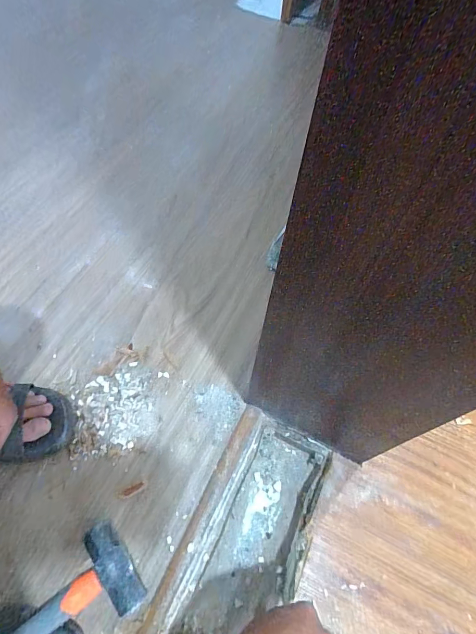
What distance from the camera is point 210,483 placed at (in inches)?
20.78

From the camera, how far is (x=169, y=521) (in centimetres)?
50.2

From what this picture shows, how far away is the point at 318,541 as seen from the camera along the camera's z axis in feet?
1.620

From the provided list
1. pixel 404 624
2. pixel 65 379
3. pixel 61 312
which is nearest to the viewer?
pixel 404 624

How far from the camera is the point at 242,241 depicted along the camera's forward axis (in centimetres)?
76.5

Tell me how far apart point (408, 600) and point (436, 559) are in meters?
0.066

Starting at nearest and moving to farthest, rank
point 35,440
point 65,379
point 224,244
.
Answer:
point 35,440
point 65,379
point 224,244

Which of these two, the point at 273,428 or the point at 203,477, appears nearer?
the point at 203,477

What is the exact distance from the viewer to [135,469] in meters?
0.539

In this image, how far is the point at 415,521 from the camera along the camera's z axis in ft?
1.668

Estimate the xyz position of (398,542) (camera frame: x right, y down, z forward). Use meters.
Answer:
(0.223, 0.314, 0.495)

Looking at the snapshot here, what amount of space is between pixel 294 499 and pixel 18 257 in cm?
71.7

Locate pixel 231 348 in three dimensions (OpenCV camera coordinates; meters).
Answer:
(-0.012, 0.058, 0.650)

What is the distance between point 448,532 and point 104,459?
0.509 m

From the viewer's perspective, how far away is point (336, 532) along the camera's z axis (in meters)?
0.500

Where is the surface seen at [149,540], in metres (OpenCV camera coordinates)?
(-0.123, 0.309, 0.492)

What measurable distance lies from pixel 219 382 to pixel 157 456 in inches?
5.97

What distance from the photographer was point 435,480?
535 millimetres

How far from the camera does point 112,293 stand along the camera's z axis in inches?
27.60

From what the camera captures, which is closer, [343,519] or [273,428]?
[343,519]

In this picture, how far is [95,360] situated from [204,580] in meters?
0.377

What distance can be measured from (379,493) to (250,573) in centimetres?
21.9

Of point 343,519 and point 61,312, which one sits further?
point 61,312
